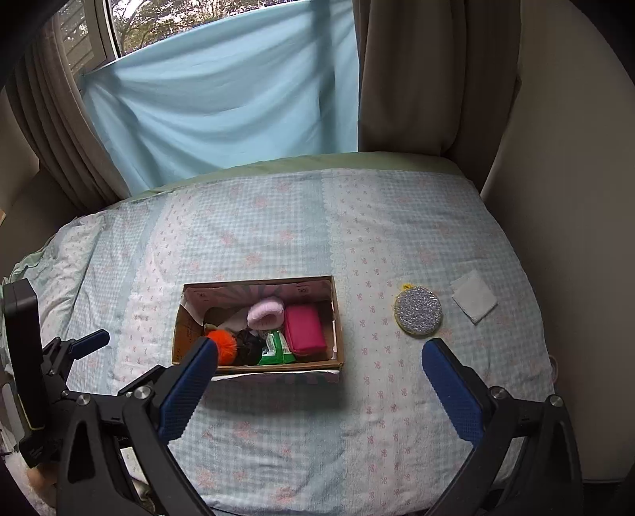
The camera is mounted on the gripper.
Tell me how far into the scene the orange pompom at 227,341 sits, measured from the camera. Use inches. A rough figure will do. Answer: About 17 in.
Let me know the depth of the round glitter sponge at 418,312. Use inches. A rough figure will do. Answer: About 19 in.
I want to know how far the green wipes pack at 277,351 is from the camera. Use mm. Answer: About 439 mm.
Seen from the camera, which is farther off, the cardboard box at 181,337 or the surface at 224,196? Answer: The surface at 224,196.
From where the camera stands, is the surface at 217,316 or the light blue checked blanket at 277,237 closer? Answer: The surface at 217,316.
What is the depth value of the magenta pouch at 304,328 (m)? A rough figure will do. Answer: About 0.45 m.
